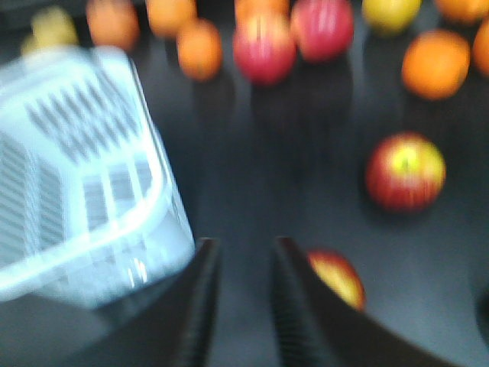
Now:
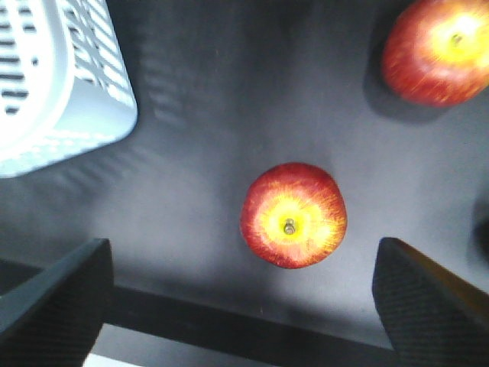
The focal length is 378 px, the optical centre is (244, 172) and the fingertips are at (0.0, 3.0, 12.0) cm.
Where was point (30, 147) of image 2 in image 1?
[138, 241]
